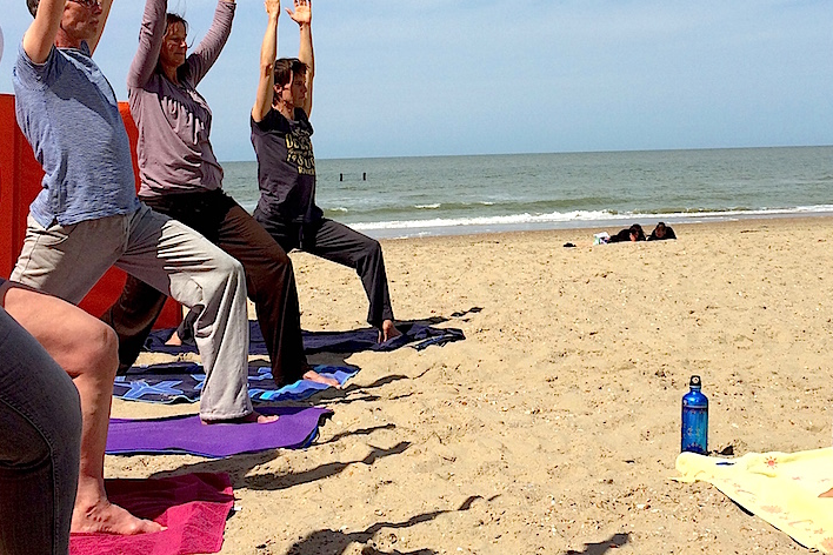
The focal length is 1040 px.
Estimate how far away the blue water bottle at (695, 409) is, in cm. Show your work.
Edge pixels: (696, 374), (694, 452)
Physical size ≈ 35.1 cm
Apparent size = sqrt((696 - 694)^2 + (452 - 374)^2) = 78 px
Distance = focal length * physical size / apparent size = 1040 * 35.1 / 78 = 468.0 cm
